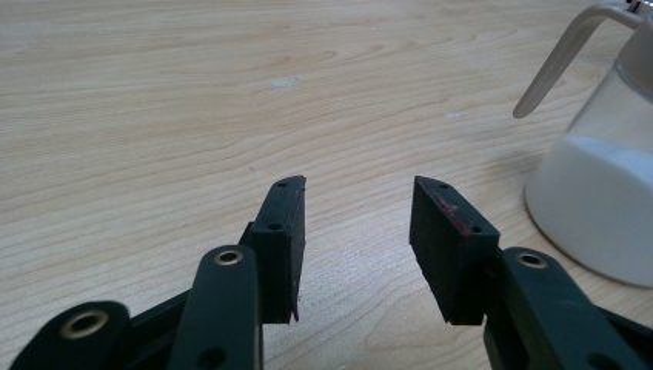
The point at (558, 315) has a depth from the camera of 2.0 inches.
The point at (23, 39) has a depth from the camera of 10.0 inches.
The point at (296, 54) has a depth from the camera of 11.0 inches.
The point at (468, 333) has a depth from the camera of 5.0 inches.
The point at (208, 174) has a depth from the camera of 6.8 inches.
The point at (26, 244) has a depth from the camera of 5.4 inches.
